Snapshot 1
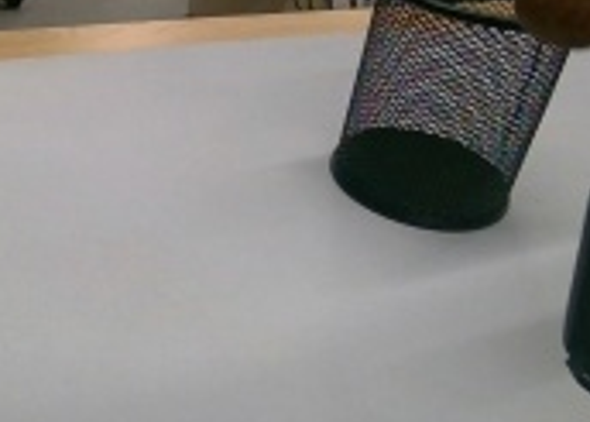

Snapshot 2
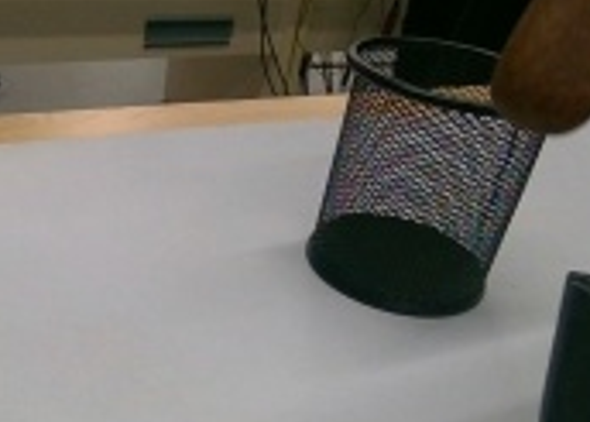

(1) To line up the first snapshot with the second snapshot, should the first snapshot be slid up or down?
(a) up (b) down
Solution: (b)
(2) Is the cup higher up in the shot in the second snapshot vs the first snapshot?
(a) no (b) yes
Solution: (a)
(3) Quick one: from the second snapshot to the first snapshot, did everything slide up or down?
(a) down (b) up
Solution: (b)
